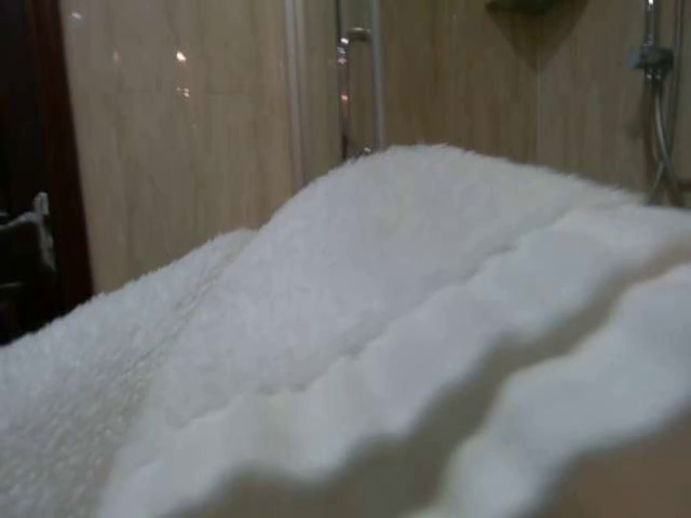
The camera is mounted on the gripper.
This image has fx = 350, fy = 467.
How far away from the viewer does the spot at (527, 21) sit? 46.8 inches
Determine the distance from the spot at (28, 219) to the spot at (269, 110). 24.8 inches
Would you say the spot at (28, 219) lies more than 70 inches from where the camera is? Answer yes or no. No
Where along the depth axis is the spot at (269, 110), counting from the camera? 37.5 inches
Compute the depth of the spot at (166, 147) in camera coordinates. 34.9 inches
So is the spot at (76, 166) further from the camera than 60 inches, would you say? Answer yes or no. No
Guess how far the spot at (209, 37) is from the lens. 35.5 inches
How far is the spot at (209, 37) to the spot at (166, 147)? 9.5 inches
